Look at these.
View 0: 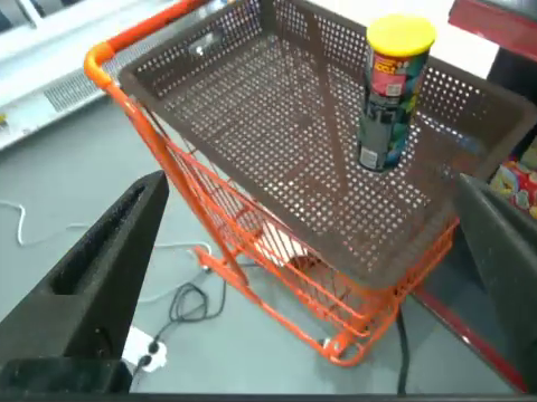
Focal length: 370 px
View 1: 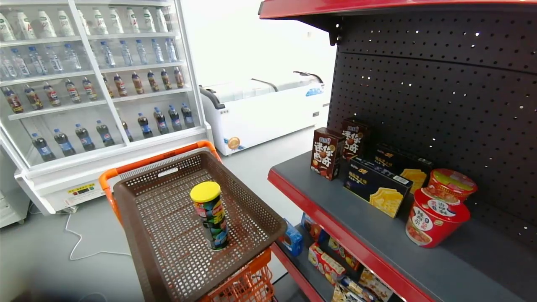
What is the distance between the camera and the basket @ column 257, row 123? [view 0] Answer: 62.5 centimeters
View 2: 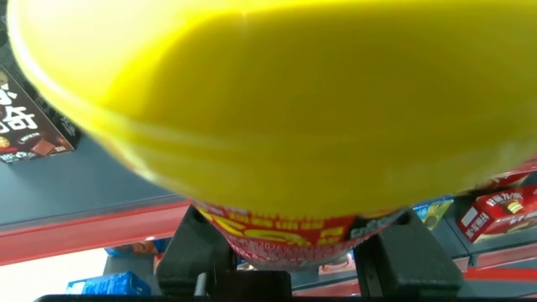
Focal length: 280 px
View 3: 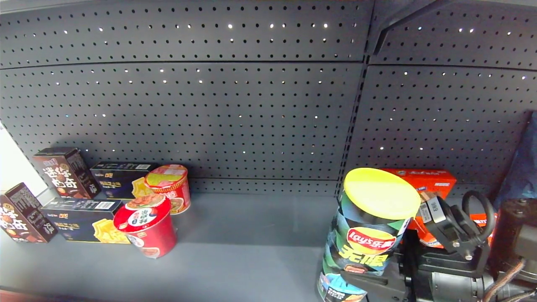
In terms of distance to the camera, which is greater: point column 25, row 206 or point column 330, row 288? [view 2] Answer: point column 330, row 288
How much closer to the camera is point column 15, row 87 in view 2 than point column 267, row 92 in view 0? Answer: 35.7 centimeters
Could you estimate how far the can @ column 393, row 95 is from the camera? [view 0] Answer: 42.9 centimeters
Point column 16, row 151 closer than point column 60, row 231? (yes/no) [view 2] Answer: no
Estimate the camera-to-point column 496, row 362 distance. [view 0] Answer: 91.4 centimeters
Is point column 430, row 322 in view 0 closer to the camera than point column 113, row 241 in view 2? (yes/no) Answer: no
